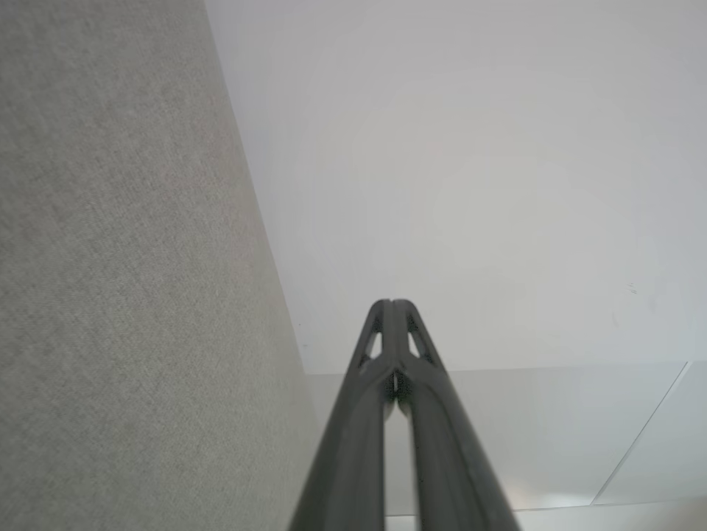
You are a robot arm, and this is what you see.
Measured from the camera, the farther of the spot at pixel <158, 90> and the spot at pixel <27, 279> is the spot at pixel <158, 90>.
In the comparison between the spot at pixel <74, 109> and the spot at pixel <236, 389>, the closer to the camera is the spot at pixel <74, 109>.
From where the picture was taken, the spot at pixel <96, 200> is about 0.177 m away.
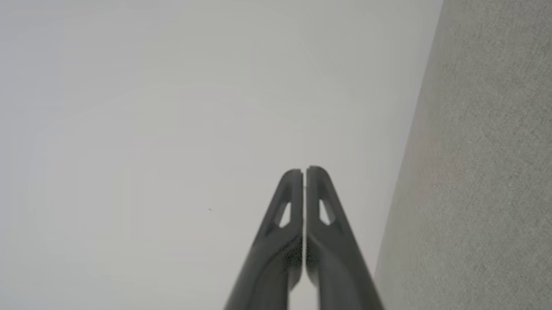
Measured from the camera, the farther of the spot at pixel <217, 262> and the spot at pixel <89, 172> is the spot at pixel <217, 262>.
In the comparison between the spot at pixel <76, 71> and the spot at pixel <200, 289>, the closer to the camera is the spot at pixel <76, 71>.
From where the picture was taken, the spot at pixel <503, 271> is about 0.228 m away.
